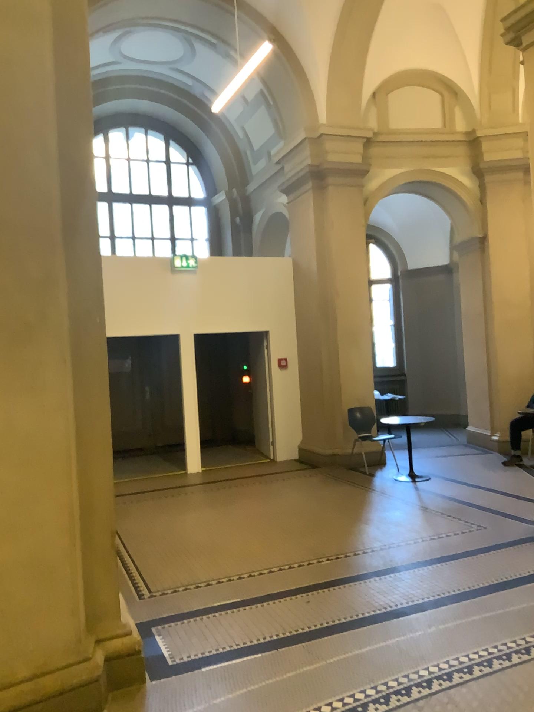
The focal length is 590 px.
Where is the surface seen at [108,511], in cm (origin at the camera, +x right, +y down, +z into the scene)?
(-81, 84, 306)

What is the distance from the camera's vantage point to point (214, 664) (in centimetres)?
305

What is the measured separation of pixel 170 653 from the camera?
316 centimetres

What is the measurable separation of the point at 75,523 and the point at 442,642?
202cm

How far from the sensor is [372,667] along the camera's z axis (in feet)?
9.68

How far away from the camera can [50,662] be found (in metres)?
2.65

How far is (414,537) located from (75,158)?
3776mm

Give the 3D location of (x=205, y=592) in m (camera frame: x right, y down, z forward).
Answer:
(-0.40, 1.64, 3.99)

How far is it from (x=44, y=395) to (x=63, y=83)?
1506mm

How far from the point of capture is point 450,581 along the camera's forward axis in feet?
13.0

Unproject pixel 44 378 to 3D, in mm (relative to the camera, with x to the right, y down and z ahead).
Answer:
(-1013, 137, 2719)

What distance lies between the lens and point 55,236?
9.42ft

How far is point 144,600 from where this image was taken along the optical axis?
151 inches

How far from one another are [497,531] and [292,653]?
242cm

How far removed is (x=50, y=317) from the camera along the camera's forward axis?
2.78 meters

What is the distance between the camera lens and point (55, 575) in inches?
106
